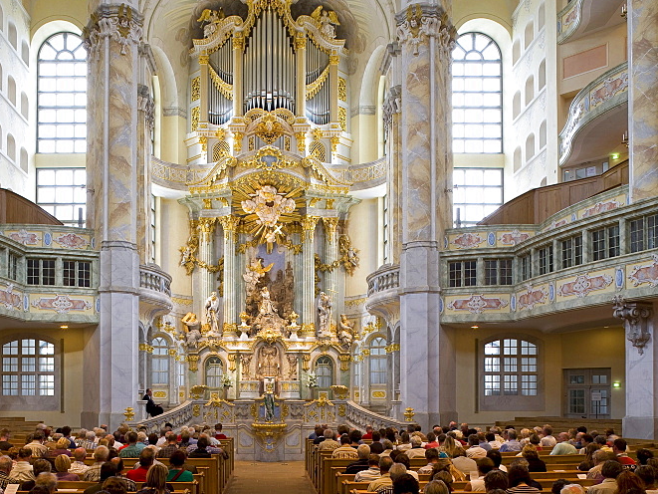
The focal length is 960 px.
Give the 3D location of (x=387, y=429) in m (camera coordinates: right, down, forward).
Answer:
(1.14, 3.57, 18.81)

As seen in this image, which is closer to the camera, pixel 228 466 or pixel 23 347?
pixel 228 466

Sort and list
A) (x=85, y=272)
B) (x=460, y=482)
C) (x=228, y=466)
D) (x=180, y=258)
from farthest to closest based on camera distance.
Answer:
1. (x=180, y=258)
2. (x=85, y=272)
3. (x=228, y=466)
4. (x=460, y=482)

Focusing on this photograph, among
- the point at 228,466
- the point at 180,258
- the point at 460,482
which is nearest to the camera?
the point at 460,482

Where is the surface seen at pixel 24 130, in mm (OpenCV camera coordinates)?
(-12936, -4931, 39800)

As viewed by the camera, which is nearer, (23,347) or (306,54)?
(23,347)

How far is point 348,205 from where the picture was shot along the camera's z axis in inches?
1805

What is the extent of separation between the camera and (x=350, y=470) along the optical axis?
14.3 m

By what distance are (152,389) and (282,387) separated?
564 centimetres

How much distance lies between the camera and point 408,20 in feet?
102

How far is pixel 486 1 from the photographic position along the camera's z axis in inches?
1618

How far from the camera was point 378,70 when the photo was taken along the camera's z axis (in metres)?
46.2

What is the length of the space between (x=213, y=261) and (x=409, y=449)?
97.7ft

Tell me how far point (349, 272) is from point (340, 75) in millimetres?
9650

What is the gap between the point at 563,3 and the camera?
112ft

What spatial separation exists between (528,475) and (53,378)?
24148 millimetres

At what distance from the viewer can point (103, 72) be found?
30.5 m

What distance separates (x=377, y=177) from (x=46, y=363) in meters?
18.9

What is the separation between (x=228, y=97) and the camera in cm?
4540

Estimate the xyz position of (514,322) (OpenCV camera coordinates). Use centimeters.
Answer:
(568, 231, 2990)

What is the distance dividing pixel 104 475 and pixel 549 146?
26.2 m

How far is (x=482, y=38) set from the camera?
4215 centimetres

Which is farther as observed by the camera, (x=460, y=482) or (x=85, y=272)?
(x=85, y=272)
